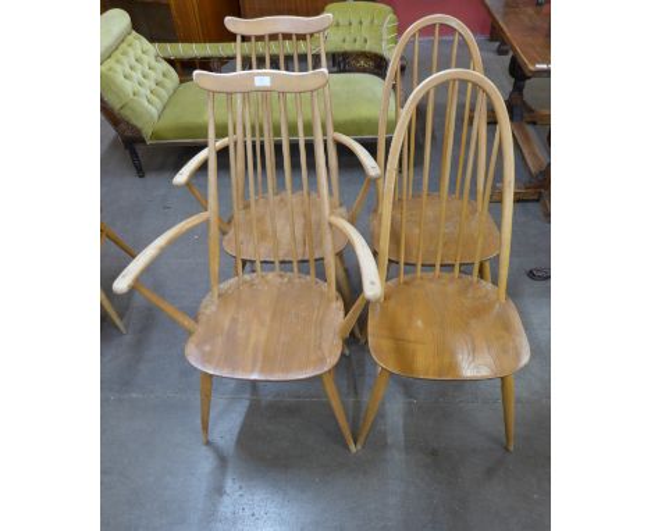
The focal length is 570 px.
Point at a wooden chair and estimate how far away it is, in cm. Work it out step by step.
Location: (449, 298)
Opposite edges: (441, 378), (461, 70)
Size in pixels = √((461 − 441)² + (378 − 70)²) = 309 px
Real size ≈ 79.8 cm
Depth = focal length × real size / size in pixels = 570 × 79.8 / 309 = 147.2 cm
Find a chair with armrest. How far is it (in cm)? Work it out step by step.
Location: (267, 295)
Opposite edges: (264, 70), (267, 378)
Size in pixels = √((267 − 264)² + (378 − 70)²) = 308 px
Real size ≈ 82.5 cm
Depth = focal length × real size / size in pixels = 570 × 82.5 / 308 = 152.7 cm
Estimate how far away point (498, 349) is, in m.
1.415
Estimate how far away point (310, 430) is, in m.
1.775
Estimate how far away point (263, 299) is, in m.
1.606
